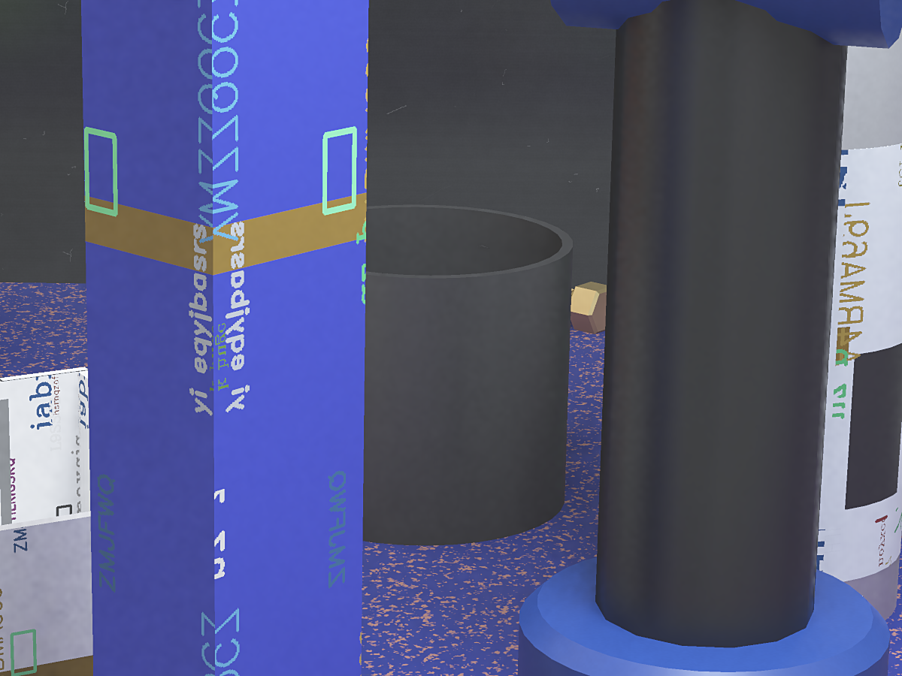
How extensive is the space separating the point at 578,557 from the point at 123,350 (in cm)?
25.2

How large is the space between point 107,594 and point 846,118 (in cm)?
22.4

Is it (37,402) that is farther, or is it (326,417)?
(37,402)

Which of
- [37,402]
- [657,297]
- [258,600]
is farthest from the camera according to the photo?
[37,402]

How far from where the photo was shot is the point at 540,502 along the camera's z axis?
2.515 ft

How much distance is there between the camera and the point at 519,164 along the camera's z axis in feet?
4.005

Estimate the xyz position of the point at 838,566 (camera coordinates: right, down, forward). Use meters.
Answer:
(0.097, 0.057, 0.688)

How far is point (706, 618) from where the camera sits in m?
0.594

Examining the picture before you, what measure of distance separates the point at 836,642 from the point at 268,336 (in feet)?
0.527

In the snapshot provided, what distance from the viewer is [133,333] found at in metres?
0.517

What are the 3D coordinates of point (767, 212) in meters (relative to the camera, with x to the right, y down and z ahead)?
(0.066, -0.026, 0.570)

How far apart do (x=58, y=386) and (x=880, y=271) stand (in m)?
0.206

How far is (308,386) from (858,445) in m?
0.203

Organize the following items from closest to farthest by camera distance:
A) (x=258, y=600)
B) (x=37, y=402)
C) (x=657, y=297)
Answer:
(x=258, y=600), (x=657, y=297), (x=37, y=402)

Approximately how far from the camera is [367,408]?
74.3cm

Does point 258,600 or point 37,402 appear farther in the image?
point 37,402

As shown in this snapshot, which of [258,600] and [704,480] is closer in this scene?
[258,600]

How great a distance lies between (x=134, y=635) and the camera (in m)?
0.535

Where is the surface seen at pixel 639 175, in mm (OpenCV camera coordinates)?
(39, -34, 577)

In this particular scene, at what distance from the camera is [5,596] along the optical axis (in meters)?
0.584

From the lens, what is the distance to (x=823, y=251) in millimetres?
582

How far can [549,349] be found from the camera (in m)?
0.757

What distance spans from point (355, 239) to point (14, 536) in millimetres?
111
